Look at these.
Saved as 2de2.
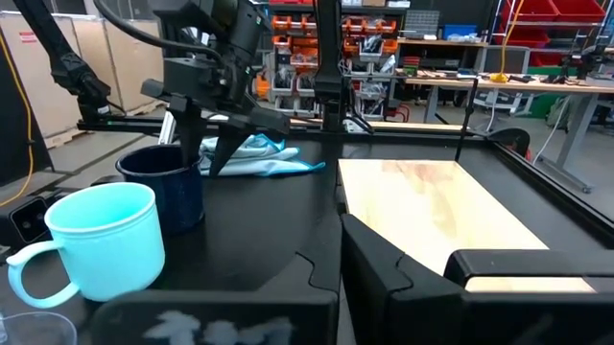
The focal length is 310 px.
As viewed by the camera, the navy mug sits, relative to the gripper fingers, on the left.
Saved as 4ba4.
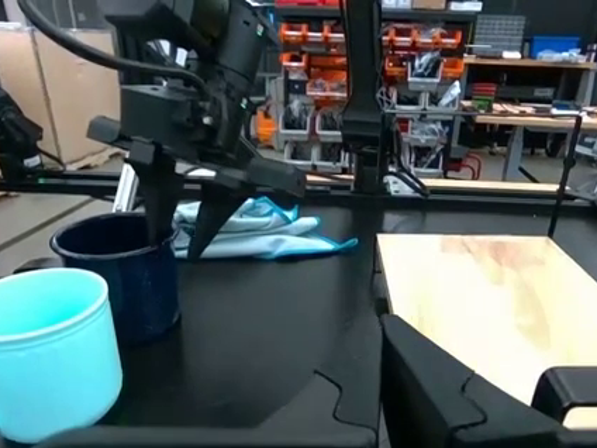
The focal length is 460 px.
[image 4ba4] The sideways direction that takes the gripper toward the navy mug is left.
